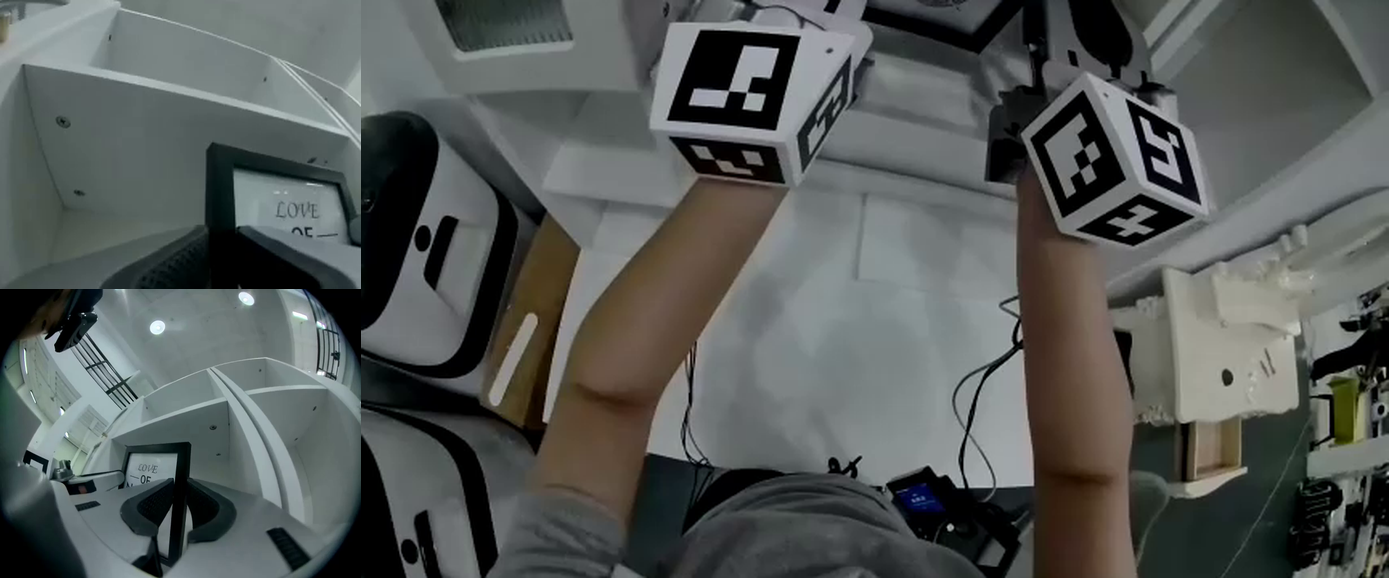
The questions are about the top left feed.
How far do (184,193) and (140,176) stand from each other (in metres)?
0.067

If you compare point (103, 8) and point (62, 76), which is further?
point (103, 8)

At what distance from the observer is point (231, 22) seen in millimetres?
3651

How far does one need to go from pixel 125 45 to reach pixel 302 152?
0.415m

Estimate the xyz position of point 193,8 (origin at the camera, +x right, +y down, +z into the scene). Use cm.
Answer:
(15.4, -276.9, 347.0)

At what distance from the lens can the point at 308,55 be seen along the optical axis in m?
4.001

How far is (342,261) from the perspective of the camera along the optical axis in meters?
0.053

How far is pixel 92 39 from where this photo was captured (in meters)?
0.303

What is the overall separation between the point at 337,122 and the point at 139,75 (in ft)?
1.398

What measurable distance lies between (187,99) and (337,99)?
58.1cm

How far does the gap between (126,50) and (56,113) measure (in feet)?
1.018

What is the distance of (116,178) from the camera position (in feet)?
0.773

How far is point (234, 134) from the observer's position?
7.58 inches

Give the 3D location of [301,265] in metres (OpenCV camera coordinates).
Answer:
(0.045, 0.049, 0.060)

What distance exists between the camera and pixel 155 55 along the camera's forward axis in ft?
1.410

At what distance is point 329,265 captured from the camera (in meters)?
0.054

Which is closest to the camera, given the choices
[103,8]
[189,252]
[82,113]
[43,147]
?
[189,252]

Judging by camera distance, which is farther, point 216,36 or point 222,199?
point 216,36

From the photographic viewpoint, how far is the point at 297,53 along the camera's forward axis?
399.7cm

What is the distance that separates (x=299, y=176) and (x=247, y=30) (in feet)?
15.219

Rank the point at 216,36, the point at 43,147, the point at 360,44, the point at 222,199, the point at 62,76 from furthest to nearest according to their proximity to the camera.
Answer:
the point at 360,44, the point at 216,36, the point at 43,147, the point at 62,76, the point at 222,199

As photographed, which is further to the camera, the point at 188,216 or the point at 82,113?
the point at 188,216

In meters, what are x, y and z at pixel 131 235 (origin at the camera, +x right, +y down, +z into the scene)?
(-0.078, 0.140, 0.291)
